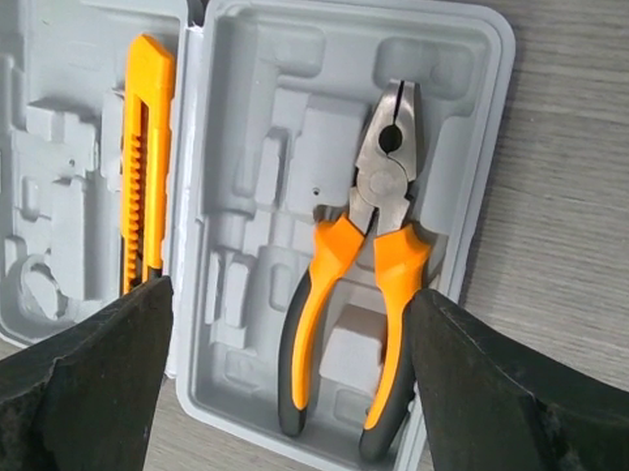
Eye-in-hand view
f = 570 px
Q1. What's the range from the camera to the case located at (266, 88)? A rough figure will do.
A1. Roughly 24 centimeters

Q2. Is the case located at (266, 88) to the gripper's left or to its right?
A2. Left

